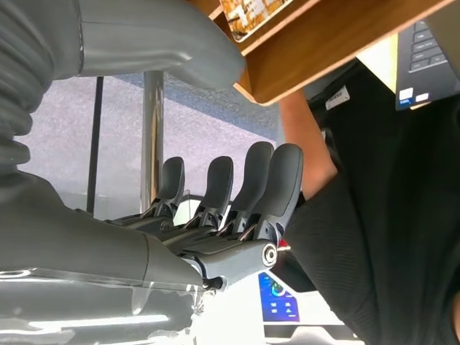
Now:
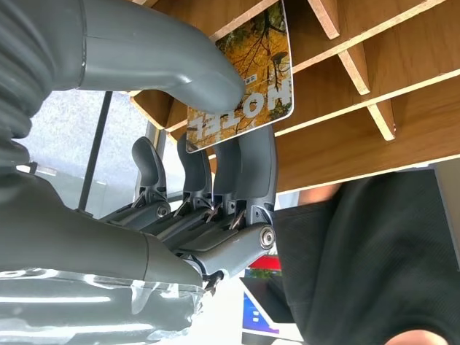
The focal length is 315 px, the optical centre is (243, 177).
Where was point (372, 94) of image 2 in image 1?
out of view
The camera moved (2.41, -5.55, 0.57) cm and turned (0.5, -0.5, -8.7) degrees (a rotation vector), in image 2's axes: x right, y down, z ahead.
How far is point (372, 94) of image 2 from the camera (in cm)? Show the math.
In image 1: out of view, so can't triangulate
Estimated depth: about 12.1 cm
